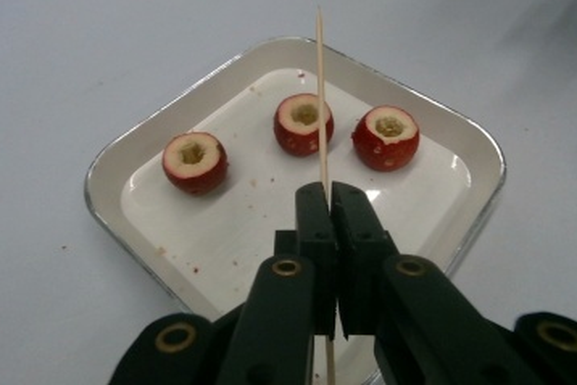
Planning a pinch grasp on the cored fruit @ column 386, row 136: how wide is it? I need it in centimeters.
3.2
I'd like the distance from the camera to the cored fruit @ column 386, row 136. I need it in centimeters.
16.3
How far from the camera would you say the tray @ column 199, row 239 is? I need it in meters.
0.156
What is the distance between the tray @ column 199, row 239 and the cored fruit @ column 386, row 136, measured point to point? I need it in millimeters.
98
